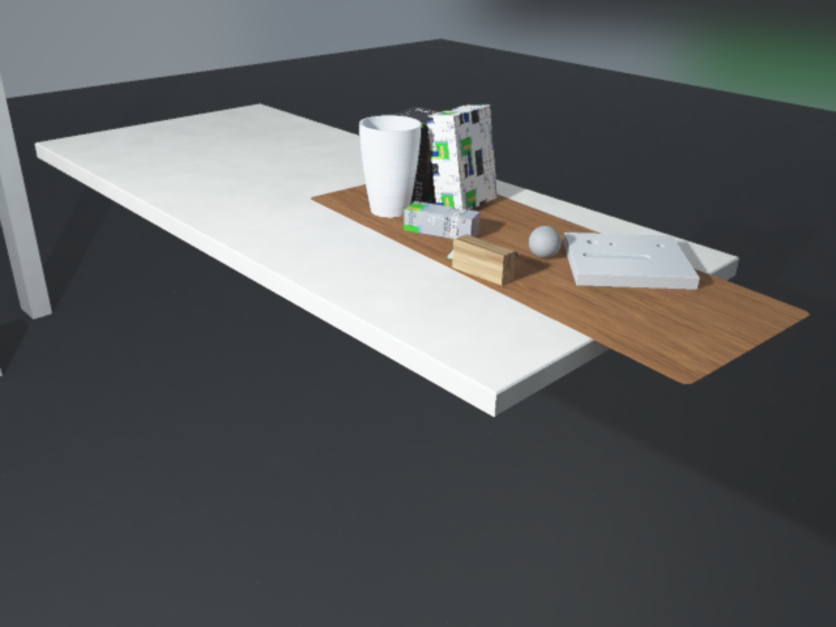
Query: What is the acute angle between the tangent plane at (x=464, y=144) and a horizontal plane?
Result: 80 deg.
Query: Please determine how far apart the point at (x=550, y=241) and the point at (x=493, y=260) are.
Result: 103 millimeters.
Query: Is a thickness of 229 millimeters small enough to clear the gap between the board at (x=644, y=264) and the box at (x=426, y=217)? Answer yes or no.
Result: No.
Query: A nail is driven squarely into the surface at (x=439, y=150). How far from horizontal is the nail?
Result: 0 deg.
